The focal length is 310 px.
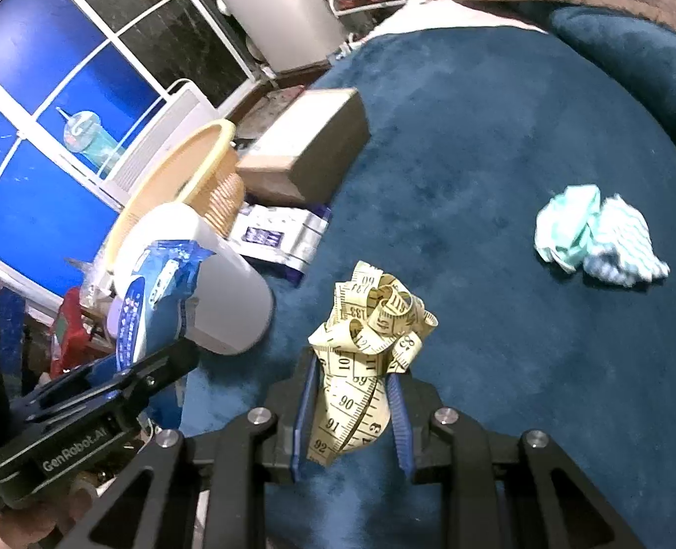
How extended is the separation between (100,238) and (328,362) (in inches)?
71.10

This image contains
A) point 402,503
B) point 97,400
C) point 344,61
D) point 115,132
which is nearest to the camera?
point 97,400

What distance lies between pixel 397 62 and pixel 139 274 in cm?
59.7

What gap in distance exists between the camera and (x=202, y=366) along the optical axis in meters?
0.309

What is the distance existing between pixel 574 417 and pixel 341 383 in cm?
20.5

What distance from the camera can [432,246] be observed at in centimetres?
28.4

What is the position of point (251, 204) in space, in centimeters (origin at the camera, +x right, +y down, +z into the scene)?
(-10.7, -8.7, 35.8)

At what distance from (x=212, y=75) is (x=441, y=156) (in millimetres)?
1958

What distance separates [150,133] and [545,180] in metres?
1.584

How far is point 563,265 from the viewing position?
203 mm

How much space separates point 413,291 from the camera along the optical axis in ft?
0.884

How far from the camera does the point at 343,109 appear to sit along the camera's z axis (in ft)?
1.088

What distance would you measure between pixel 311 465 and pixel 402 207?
0.269 metres

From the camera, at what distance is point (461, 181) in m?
0.306

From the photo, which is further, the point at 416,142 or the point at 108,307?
the point at 108,307

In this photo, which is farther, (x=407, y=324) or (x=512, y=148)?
(x=512, y=148)

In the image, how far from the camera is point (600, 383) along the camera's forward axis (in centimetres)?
16.6

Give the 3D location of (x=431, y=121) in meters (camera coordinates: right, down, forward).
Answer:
(0.127, -0.212, 0.367)

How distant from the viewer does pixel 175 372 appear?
0.436 feet

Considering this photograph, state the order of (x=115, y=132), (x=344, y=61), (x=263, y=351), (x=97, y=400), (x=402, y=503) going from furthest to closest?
1. (x=115, y=132)
2. (x=344, y=61)
3. (x=263, y=351)
4. (x=402, y=503)
5. (x=97, y=400)

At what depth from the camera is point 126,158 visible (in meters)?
1.109

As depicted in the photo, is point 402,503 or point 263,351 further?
point 263,351

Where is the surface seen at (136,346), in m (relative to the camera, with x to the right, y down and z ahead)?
(-0.102, 0.035, 0.126)
